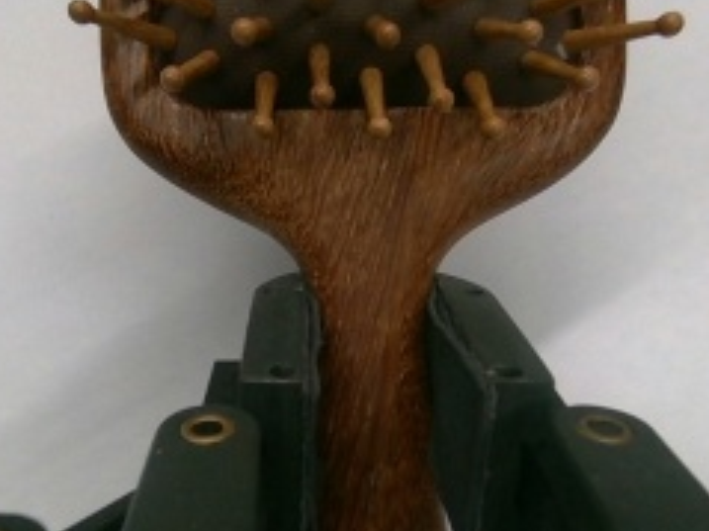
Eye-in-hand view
In camera coordinates, the point at (393,90) has a depth of 0.09 metres.
By my estimate, the point at (354,387) is 0.09 metres from the camera.
The depth at the point at (19,315) is 0.15 metres.
In this image, the depth of the point at (496,37) is roughly 0.09 metres.
The photo places the point at (60,75) at a depth of 0.18 metres.
